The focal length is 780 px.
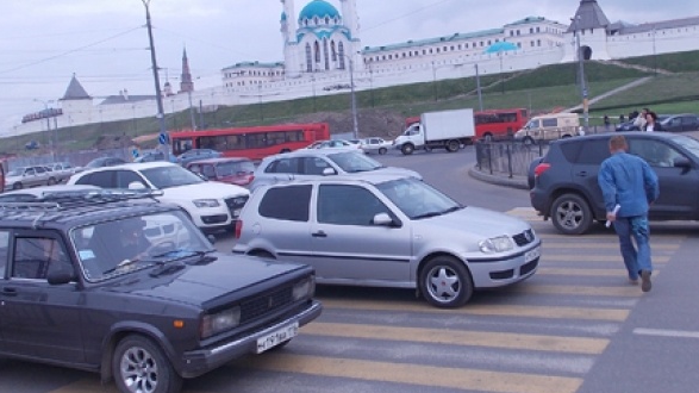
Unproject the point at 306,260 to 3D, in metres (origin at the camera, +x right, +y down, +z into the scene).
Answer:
(-0.52, 0.78, 9.68)

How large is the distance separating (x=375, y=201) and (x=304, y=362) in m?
2.63

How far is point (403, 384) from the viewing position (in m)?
6.39

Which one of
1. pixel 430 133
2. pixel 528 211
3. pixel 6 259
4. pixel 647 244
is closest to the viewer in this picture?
pixel 6 259

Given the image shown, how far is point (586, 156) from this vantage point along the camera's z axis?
13.1 metres

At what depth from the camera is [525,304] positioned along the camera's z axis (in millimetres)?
8568

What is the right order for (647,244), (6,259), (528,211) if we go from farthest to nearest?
(528,211), (647,244), (6,259)

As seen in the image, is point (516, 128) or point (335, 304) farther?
point (516, 128)

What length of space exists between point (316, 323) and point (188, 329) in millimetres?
2735

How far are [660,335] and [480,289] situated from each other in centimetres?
255

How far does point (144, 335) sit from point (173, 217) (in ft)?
5.65

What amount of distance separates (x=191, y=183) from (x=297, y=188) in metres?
8.23

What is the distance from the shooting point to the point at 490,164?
26597mm

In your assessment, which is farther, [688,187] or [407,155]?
[407,155]

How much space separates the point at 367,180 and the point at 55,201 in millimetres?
3563

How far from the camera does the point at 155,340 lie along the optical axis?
6.28 m

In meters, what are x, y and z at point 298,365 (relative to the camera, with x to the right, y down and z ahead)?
(-0.46, 1.55, 7.23)

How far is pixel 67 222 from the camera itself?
278 inches

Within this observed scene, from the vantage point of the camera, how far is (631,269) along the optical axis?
352 inches

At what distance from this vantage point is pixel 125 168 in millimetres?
17896

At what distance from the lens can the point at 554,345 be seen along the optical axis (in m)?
6.93

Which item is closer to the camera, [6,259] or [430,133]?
[6,259]

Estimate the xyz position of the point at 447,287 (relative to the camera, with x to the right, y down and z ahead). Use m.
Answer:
(1.10, 1.02, 8.66)
